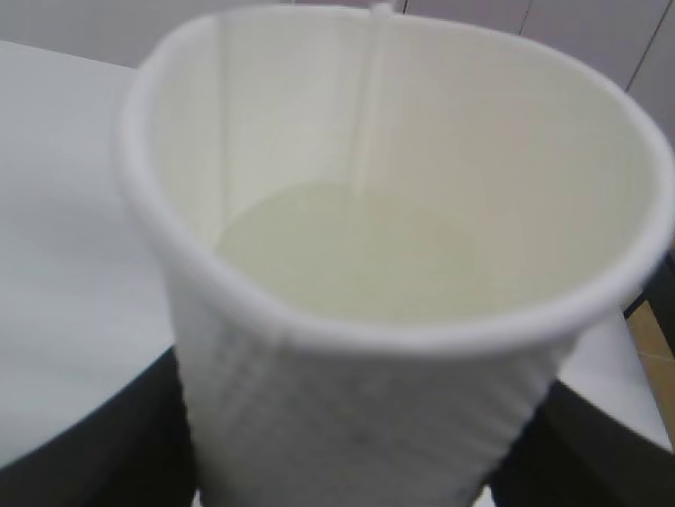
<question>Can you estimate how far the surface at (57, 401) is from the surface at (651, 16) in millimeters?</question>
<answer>about 1525 millimetres</answer>
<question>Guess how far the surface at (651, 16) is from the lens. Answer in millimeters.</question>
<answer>about 1309 millimetres</answer>
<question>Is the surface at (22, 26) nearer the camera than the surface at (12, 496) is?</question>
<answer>no</answer>
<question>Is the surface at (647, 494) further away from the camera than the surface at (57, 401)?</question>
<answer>no</answer>
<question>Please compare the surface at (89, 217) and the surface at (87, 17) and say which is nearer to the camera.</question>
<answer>the surface at (89, 217)</answer>
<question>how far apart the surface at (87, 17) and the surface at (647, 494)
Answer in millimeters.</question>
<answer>about 578 millimetres</answer>
